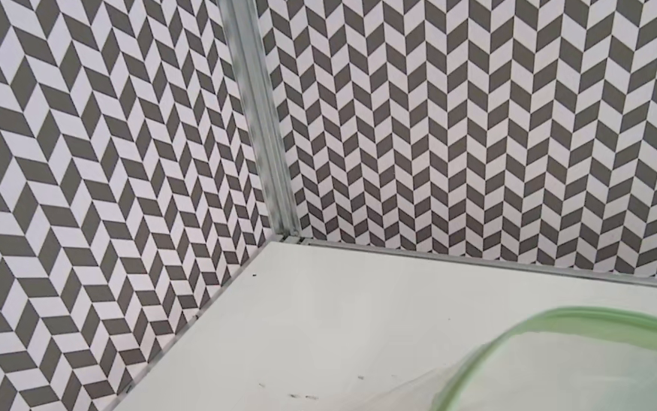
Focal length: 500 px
> How far from the camera would you say the spot at 185,216 is?
a: 44 centimeters
b: 64 centimeters
b: 64 centimeters
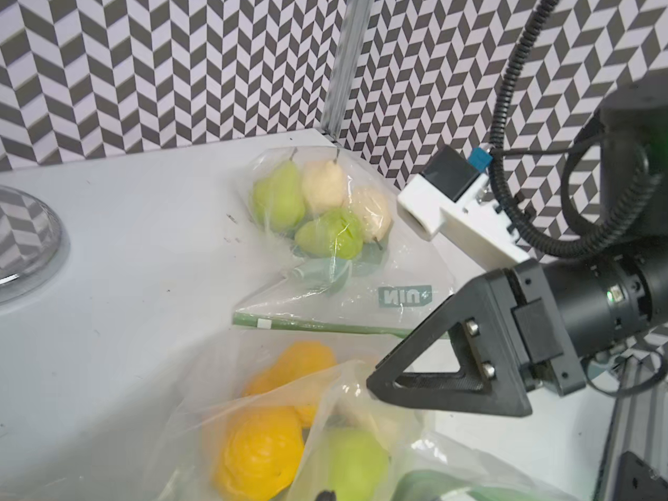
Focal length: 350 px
> How far from the camera would you say the spot at 333,261 is?
a: 45 centimeters
b: 22 centimeters
a: 45 centimeters
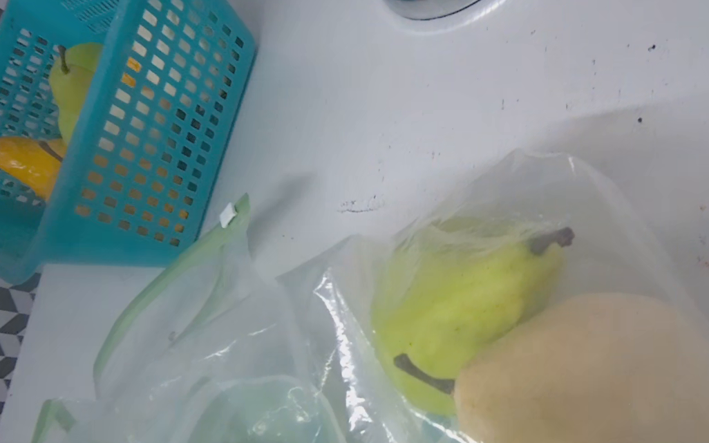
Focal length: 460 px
> How far from the camera would you say the spot at 665,191 is?
a: 54 centimeters
b: 31 centimeters
c: 18 centimeters
d: 10 centimeters
c: 18 centimeters
